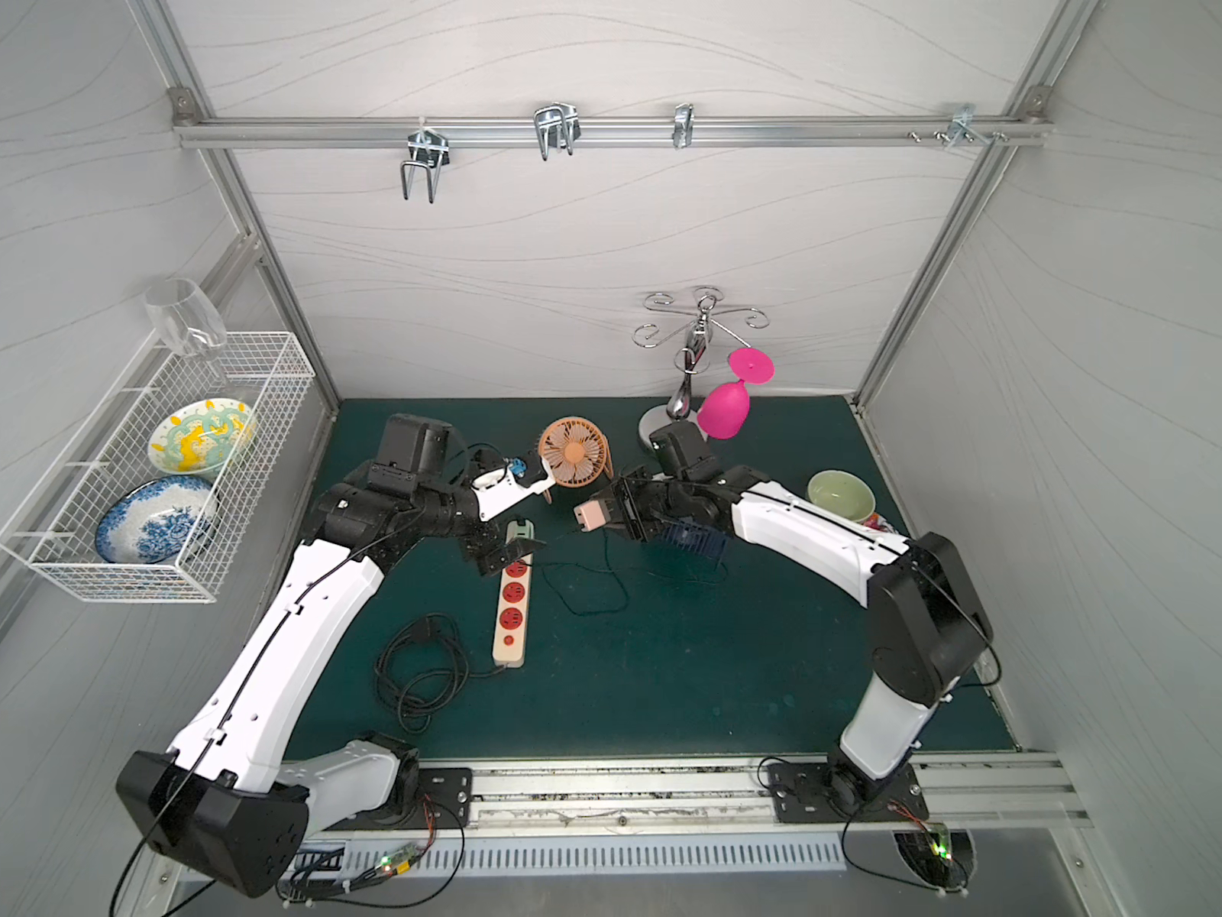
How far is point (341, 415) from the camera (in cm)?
124.3
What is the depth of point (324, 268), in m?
1.010
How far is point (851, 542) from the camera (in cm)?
53.8
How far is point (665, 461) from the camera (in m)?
0.728
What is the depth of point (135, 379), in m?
0.709
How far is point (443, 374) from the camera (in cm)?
122.3
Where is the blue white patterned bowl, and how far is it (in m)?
(158, 520), 0.645 m
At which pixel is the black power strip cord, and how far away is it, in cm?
(441, 669), 84.0 cm
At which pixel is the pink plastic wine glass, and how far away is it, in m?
(724, 410), 0.999 m
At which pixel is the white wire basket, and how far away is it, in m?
(160, 493), 0.641 m
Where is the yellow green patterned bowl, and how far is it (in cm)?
(204, 438), 72.5 cm
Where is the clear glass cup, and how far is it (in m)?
(176, 305), 0.647 m
